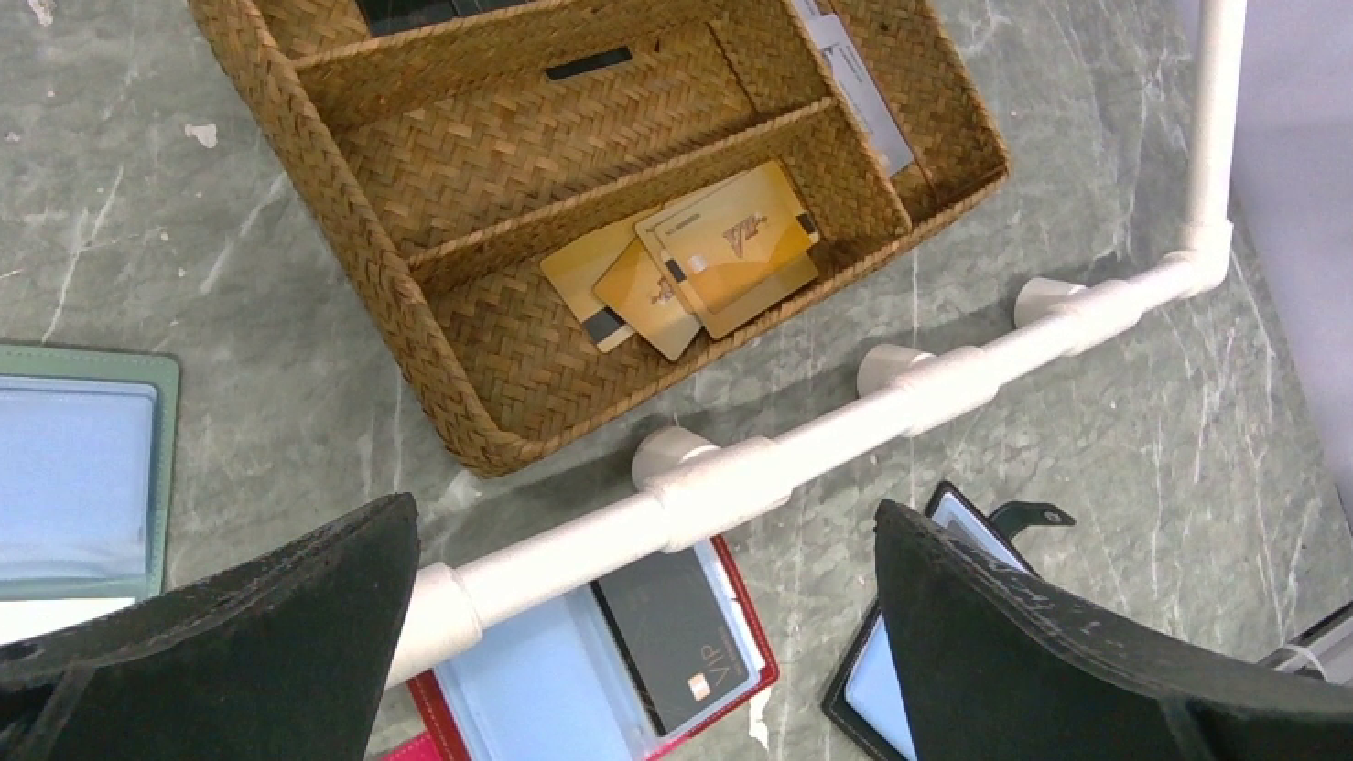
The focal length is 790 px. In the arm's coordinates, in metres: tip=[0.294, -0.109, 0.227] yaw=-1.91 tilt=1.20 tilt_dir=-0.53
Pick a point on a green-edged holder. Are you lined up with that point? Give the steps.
Green-edged holder: pixel (30, 472)
Spot straight below the gripper: (469, 571)
Offset right in the picture ≈ -0.147 m
Offset up in the picture ≈ 0.029 m
Picture right, in the arm's axes = (cos(yaw), sin(yaw)) = (cos(-1.91), sin(-1.91)) = (-0.333, -0.943)
Picture up, in the arm's axes = (-sin(yaw), cos(yaw)) = (0.943, -0.333)
Move = offset right × picture right + offset up × picture up = -0.147 × (-0.333, -0.943) + 0.029 × (0.943, -0.333) = (0.076, 0.129) m
New position = tip + move = (0.294, -0.109) + (0.076, 0.129) = (0.370, 0.020) m
Length of the move = √(0.076² + 0.129²) = 0.150 m
Lined up (within 0.02 m)? 0.150 ≥ 0.02, so no
